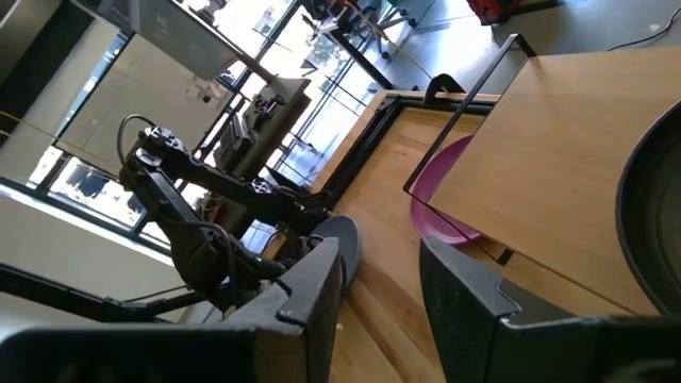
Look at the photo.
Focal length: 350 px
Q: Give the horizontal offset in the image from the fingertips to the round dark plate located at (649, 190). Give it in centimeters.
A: Probably 14.6 centimeters right.
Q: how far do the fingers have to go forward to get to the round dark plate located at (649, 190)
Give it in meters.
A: About 0.072 meters along the axis.
